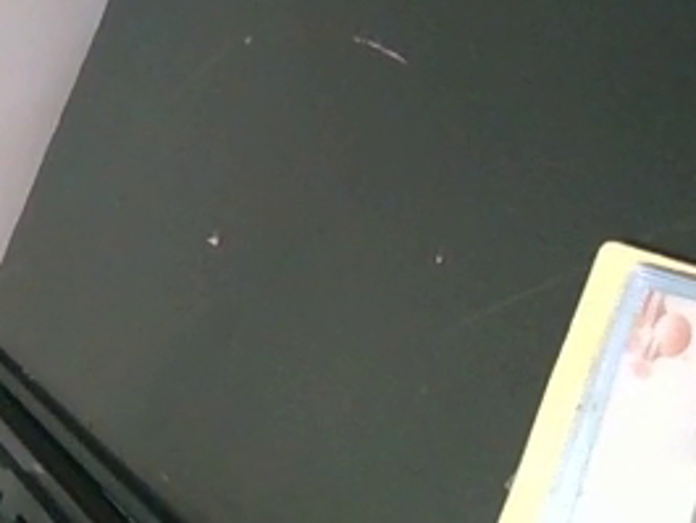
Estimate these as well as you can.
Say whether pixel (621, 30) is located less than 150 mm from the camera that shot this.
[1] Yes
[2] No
2
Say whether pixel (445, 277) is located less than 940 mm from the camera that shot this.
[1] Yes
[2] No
1
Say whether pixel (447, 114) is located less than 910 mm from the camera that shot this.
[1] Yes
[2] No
1
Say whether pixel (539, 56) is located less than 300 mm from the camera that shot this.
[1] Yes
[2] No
2
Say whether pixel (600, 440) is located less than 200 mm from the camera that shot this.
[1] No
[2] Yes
1
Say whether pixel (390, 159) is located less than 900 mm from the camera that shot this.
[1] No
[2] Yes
2
